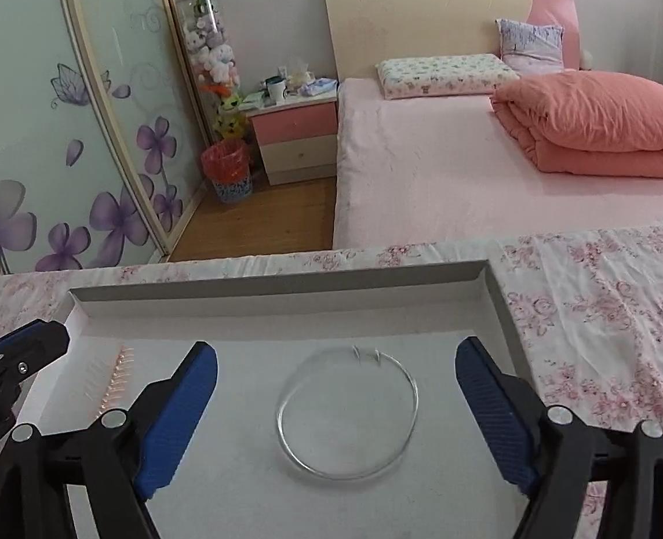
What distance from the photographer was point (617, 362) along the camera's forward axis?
0.16 meters

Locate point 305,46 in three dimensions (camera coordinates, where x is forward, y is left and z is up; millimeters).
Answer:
(1733, 154, 1254)

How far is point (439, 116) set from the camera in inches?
49.25

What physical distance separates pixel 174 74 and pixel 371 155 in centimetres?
138.2

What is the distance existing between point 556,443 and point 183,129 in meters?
2.13

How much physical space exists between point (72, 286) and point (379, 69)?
68.47 inches

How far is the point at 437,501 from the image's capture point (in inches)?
5.42

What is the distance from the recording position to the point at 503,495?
0.429ft

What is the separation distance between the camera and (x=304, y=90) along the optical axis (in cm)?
170.8

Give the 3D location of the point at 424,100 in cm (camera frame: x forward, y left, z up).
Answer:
(139.0, -40.2, 72.7)

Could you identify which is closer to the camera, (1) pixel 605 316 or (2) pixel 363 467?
(2) pixel 363 467

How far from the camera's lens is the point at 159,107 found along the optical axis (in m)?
1.55

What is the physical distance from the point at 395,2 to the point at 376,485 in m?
2.04

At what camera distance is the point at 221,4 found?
5.044 feet

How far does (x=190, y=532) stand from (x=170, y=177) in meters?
1.83

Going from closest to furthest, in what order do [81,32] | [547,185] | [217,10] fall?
[547,185] → [81,32] → [217,10]

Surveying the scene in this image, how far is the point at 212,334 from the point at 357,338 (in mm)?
101

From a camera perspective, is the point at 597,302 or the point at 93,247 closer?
the point at 597,302

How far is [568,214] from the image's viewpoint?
29.20 inches

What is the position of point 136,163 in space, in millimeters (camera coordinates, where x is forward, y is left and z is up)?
(1398, 887, 466)

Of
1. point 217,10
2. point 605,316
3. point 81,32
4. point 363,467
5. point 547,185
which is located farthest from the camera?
point 217,10

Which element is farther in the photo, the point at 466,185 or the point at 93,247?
the point at 93,247

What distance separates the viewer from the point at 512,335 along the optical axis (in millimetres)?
167
